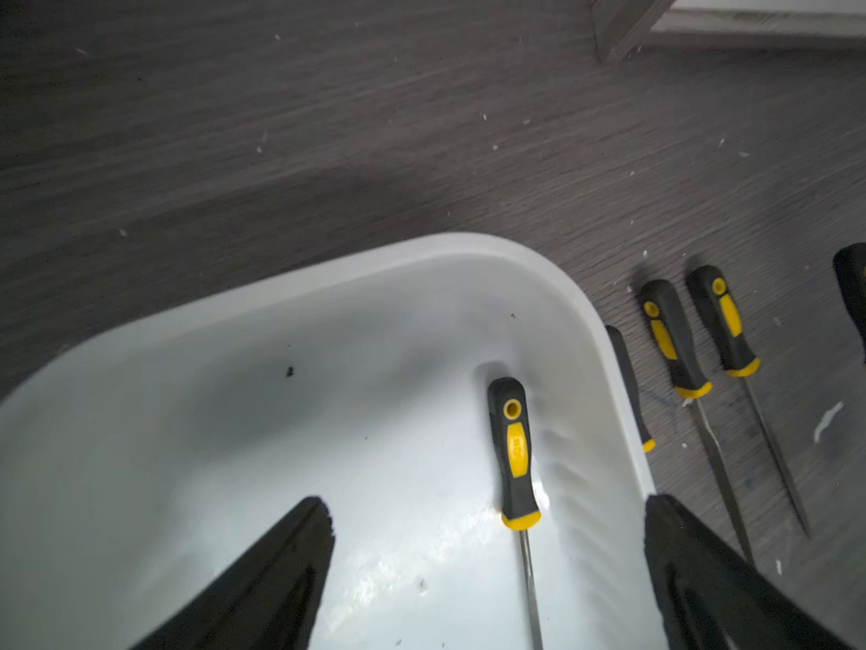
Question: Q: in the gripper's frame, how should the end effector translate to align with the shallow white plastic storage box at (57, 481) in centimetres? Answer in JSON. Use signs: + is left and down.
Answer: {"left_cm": 10.6, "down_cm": -1.2}

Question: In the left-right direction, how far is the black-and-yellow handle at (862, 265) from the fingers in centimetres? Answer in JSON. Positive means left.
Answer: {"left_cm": -14.3}

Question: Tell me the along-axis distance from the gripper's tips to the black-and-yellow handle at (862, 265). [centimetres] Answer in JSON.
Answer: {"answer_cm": 6.6}

